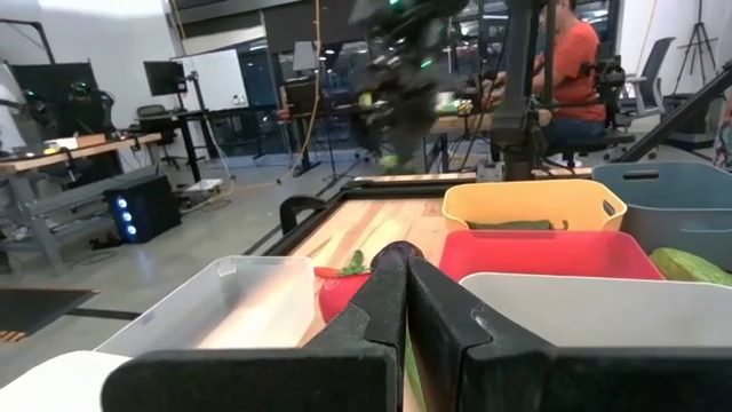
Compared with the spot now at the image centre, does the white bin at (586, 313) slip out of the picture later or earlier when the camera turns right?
Later.
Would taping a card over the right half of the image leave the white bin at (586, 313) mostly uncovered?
No.
